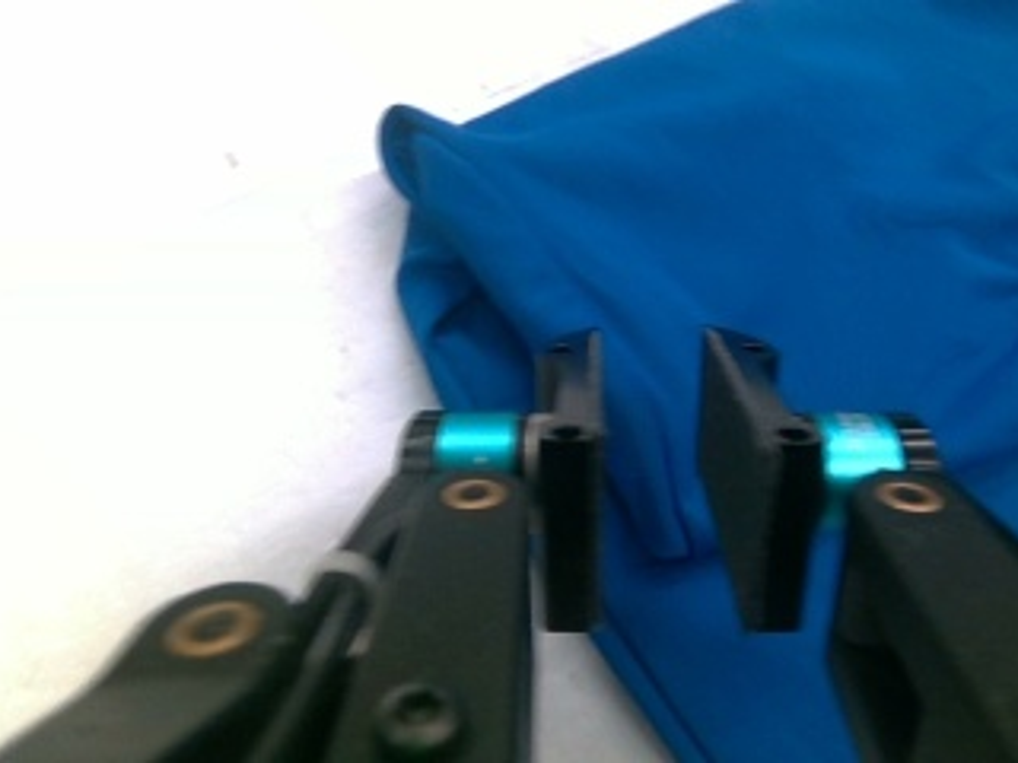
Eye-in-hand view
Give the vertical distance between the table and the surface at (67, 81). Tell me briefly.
It's 0.000 meters up.
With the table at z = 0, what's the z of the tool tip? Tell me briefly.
I'd estimate 0.024 meters.
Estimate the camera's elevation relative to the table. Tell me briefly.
It's 0.125 meters up.
